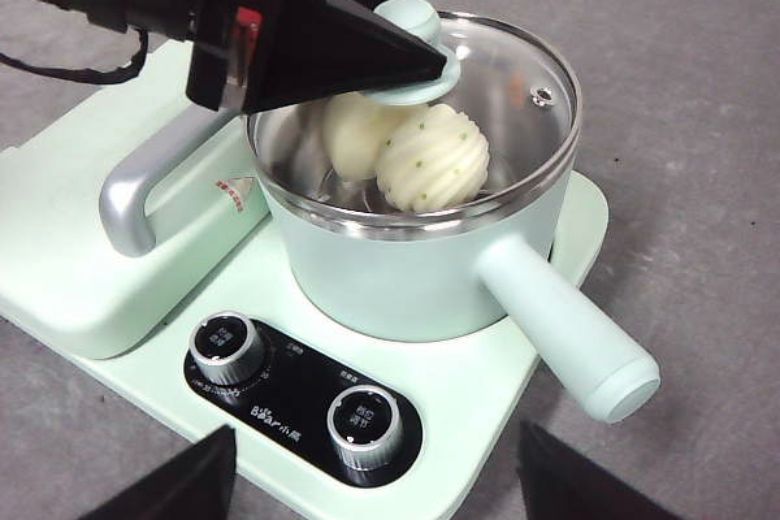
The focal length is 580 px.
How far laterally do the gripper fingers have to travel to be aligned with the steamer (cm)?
right by 1.2
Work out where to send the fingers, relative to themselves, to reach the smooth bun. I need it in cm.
left by 1.1, up by 4.6, forward by 21.4
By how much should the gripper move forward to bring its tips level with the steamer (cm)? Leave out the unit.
14.2
